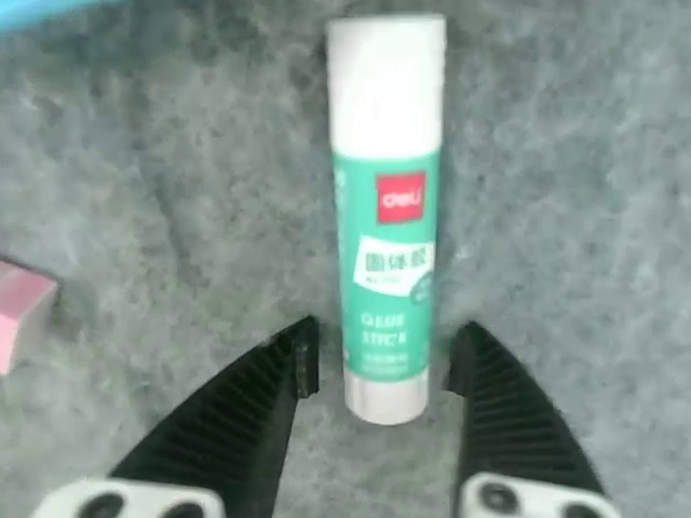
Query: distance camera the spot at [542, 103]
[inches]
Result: 4.1 inches.
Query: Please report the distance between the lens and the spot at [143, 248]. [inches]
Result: 4.3 inches.
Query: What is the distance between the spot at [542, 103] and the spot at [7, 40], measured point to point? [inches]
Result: 4.2 inches.
